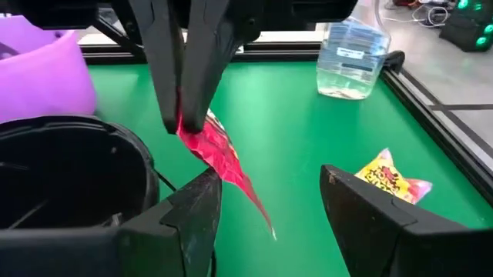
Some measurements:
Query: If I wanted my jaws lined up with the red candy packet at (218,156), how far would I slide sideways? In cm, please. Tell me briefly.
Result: Close to 2.2 centimetres to the left.
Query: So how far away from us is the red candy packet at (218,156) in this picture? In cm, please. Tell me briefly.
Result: Approximately 10.5 centimetres.
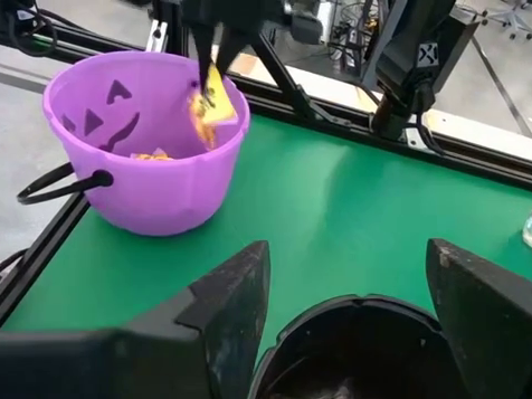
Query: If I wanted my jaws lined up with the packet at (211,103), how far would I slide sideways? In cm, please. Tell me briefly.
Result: Close to 10.7 centimetres to the left.
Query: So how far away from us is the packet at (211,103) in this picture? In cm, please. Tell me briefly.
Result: Approximately 35.1 centimetres.
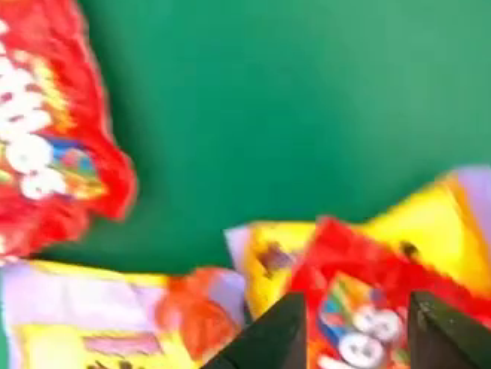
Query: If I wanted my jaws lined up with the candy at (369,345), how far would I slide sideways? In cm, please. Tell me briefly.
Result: Close to 0.3 centimetres to the right.
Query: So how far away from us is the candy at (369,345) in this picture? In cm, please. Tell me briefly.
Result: Approximately 12.2 centimetres.
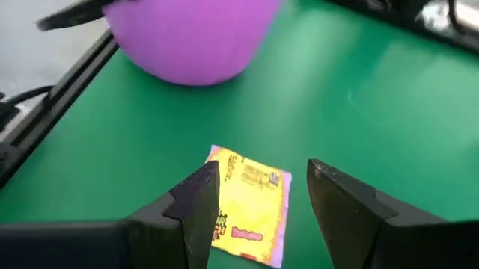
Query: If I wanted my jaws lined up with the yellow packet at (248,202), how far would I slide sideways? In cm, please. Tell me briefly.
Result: Close to 0.3 centimetres to the left.
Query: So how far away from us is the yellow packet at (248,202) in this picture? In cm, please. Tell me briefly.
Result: Approximately 20.0 centimetres.
